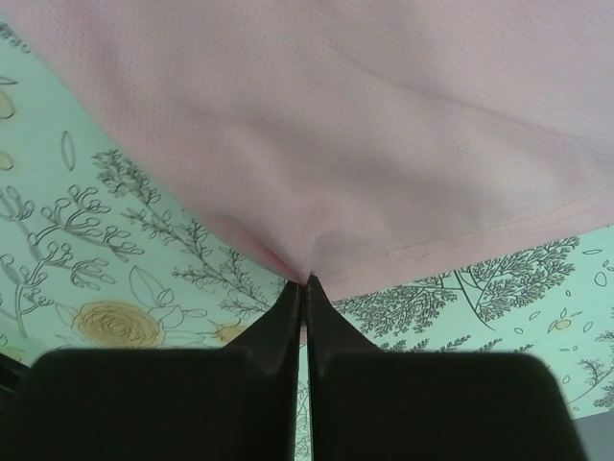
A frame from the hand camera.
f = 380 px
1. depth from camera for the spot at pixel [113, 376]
~0.033 m
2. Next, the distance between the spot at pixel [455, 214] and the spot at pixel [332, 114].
~0.061 m
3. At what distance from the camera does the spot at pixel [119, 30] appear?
~0.097 m
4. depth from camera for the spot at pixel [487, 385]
~0.032 m
